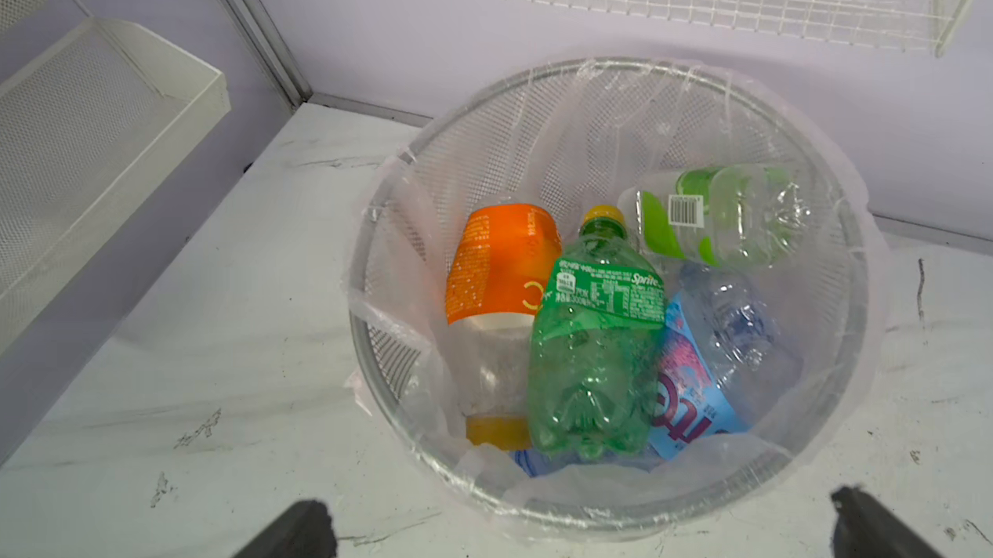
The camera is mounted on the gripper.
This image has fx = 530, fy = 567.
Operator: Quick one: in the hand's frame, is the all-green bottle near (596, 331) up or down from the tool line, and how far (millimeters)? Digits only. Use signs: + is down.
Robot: 93
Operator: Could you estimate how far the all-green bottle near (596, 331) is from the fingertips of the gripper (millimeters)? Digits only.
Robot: 194
